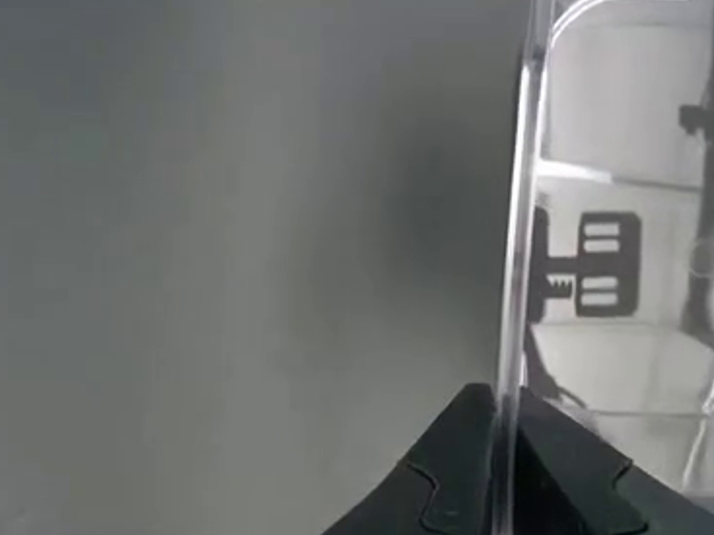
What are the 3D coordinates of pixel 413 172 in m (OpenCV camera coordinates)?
(0.017, -0.027, 0.182)

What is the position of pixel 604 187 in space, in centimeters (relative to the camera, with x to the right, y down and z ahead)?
(6.9, -2.2, 16.8)

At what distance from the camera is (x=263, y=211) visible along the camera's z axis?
0.191 metres

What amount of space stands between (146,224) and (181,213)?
0.44 inches

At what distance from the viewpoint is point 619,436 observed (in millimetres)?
173

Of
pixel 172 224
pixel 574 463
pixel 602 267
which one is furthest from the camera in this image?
pixel 172 224

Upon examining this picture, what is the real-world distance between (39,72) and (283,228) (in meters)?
0.081

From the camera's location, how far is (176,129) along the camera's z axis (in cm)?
19.2

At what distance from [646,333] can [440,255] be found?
6.3 centimetres

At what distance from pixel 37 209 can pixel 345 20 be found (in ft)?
0.347

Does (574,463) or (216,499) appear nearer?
(574,463)

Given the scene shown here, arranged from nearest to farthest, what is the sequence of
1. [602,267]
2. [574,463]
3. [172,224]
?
[574,463], [602,267], [172,224]

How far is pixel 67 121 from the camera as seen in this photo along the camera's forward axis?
196mm

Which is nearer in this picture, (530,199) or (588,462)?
(588,462)

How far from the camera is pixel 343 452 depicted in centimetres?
19.7

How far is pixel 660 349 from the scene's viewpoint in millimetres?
169

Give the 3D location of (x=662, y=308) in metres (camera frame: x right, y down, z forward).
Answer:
(0.086, 0.011, 0.168)

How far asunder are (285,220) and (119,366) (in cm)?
6.9

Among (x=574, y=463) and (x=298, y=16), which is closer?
(x=574, y=463)

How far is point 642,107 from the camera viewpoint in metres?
0.164

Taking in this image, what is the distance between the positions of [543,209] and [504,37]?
0.159 feet

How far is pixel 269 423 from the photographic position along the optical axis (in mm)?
199

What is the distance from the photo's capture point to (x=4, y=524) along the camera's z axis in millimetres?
217
